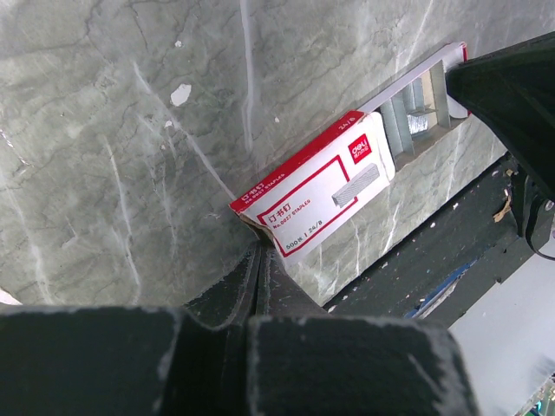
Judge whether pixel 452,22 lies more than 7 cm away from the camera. yes
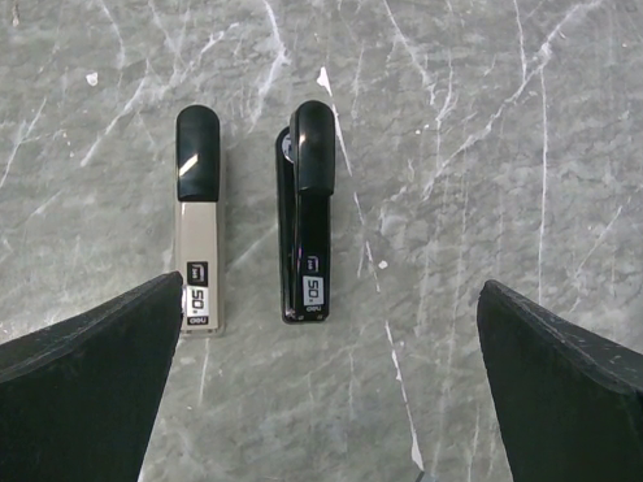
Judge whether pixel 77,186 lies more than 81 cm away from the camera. no
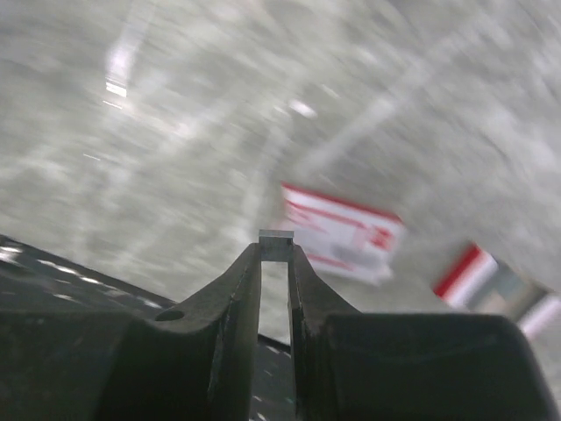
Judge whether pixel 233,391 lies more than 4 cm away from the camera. yes
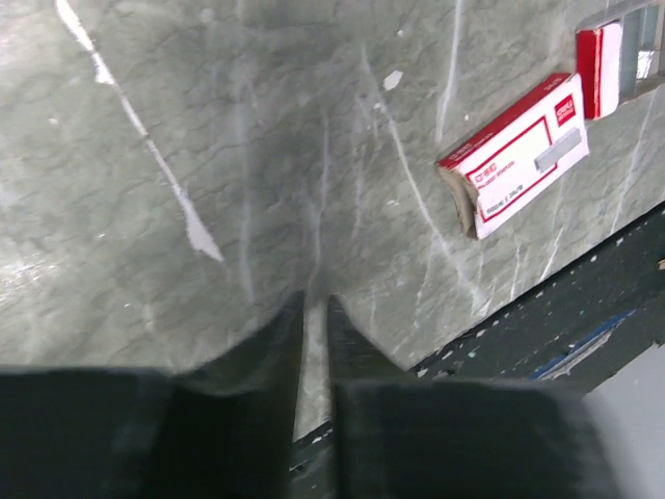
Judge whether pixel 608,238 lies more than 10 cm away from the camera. yes
